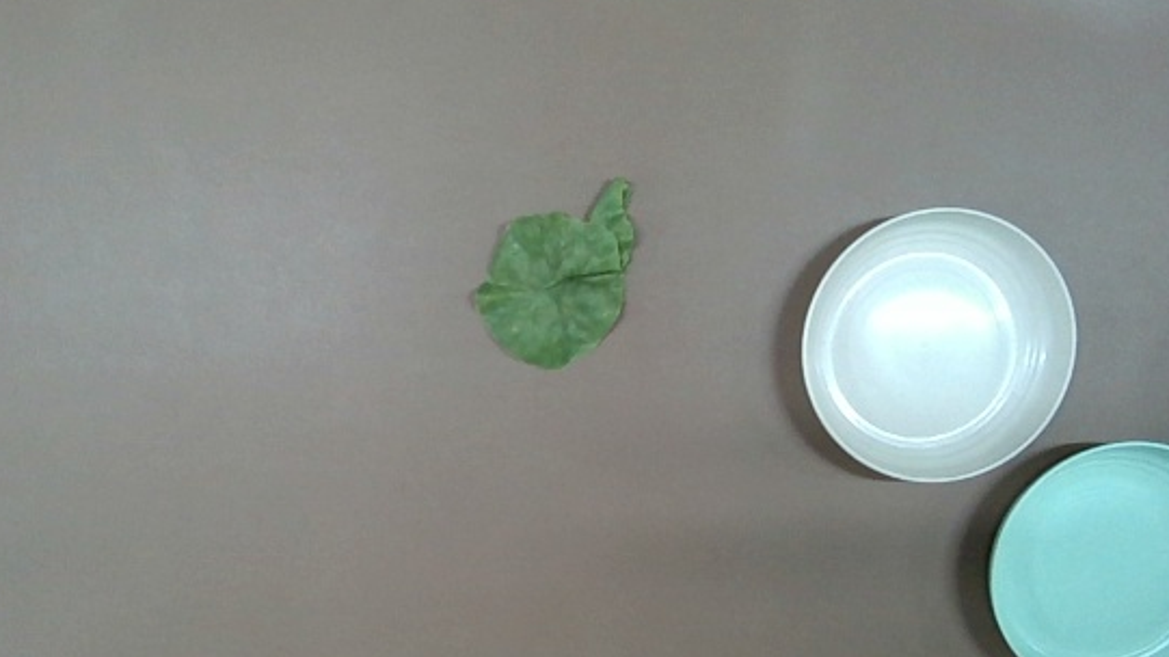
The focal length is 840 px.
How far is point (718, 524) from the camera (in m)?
0.642
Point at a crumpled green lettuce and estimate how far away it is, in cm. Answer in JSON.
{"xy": [558, 286], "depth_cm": 62.2}
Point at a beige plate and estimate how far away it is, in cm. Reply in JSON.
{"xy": [941, 346], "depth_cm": 61.7}
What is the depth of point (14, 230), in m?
0.624
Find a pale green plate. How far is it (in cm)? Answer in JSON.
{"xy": [1098, 571], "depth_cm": 63.6}
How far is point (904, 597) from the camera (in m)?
0.647
